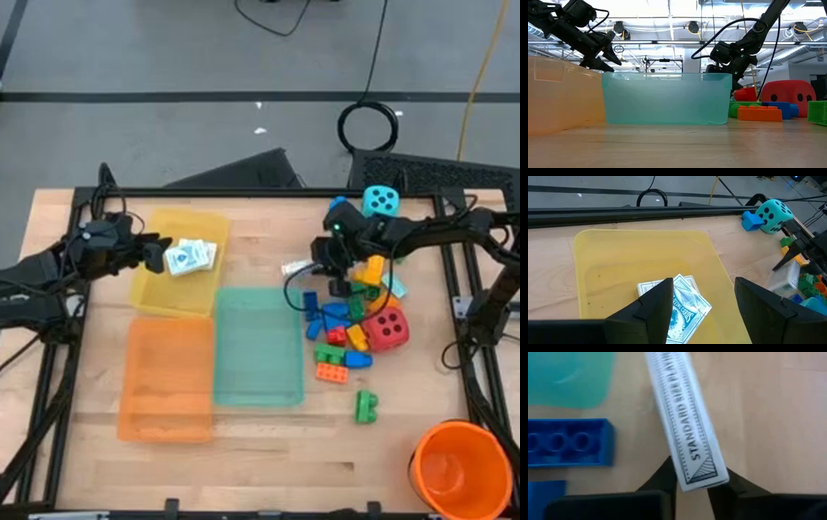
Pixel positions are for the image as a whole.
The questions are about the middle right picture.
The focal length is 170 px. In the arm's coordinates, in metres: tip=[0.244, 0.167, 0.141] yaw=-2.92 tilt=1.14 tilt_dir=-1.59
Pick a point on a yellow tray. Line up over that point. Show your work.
Yellow tray: at (625, 247)
Spot straight below the gripper: (642, 339)
Error right in the picture ≈ -0.055 m
Error up in the picture ≈ 0.104 m
Picture right, in the arm's axes = (cos(yaw), sin(yaw)) = (cos(-2.92), sin(-2.92)) = (-0.976, -0.220)
Picture up, in the arm's axes = (-sin(yaw), cos(yaw)) = (0.220, -0.976)
Move = error right * picture right + error up * picture up = -0.055 * (-0.976, -0.220) + 0.104 * (0.220, -0.976) = (0.077, -0.089) m
Goal = tip + move = (0.244, 0.167) + (0.077, -0.089) = (0.321, 0.078) m
Distance to move = sqrt(0.077^2 + (-0.089)^2) = 0.118 m
Lined up before moving (within 0.02 m)? 0.118 >= 0.02, so no
